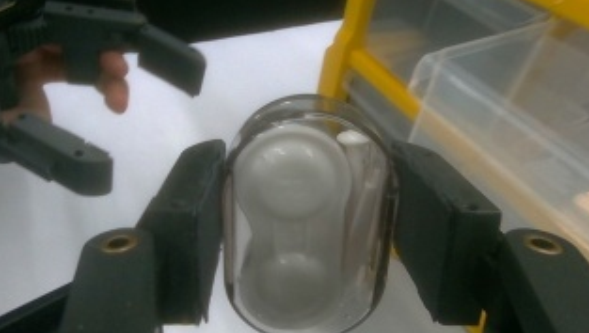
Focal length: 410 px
Q1. how far away is the spot at (318, 222) from the camera in this shot
A1. 8.2 cm

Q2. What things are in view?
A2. contact lens case in a clear container, grippers, hand, clear plastic drawers, white table

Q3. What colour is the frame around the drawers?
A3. The frame is yellow.

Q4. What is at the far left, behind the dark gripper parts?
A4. a person's hand

